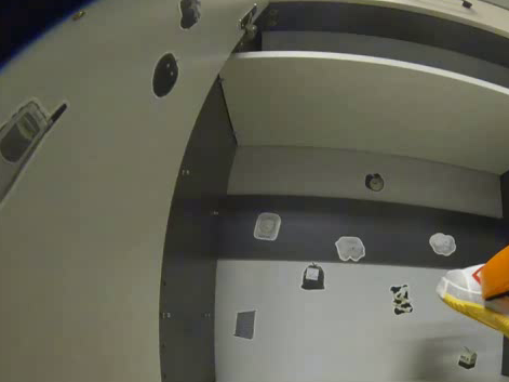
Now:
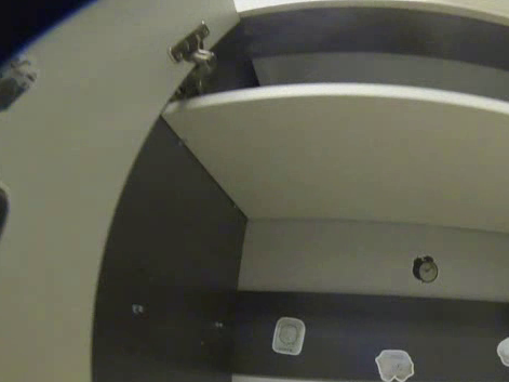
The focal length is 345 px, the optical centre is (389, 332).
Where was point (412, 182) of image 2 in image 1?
[370, 118]
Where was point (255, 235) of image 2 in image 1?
[243, 156]
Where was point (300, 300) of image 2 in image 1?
[276, 201]
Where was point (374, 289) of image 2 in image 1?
[335, 195]
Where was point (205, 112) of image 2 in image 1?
[244, 63]
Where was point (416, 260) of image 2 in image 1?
[368, 175]
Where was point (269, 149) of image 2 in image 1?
[276, 90]
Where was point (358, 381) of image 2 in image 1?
[321, 261]
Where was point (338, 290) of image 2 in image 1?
[308, 195]
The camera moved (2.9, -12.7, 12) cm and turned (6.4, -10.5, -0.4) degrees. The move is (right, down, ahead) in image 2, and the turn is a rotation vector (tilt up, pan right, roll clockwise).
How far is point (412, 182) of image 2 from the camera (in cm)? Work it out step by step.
In image 1: (370, 118)
Lens distortion: too large to triangulate
Depth ≈ 31.7 cm
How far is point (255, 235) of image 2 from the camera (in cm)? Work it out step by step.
In image 1: (243, 156)
Lens distortion: too large to triangulate
Depth ≈ 40.1 cm
